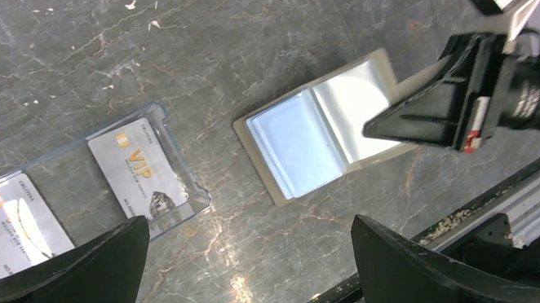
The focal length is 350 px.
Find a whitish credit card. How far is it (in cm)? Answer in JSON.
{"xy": [127, 149], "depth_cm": 30.9}
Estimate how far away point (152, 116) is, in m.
0.326
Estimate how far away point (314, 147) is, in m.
0.352
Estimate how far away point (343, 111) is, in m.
0.336
